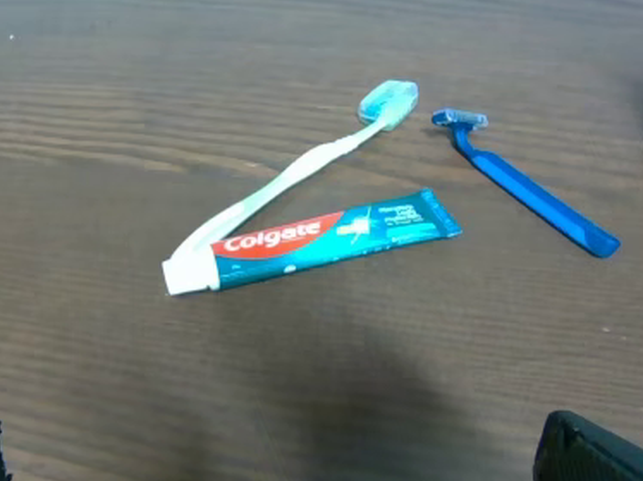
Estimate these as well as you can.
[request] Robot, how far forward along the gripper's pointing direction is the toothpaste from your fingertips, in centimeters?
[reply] Estimated 17.4 centimeters.
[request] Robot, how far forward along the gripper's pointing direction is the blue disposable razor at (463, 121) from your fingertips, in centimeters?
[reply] Estimated 25.3 centimeters.
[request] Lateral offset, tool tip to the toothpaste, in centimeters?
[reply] 4.5 centimeters right to line up with the toothpaste.
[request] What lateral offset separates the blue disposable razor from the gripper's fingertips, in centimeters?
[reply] Around 11.9 centimeters right.
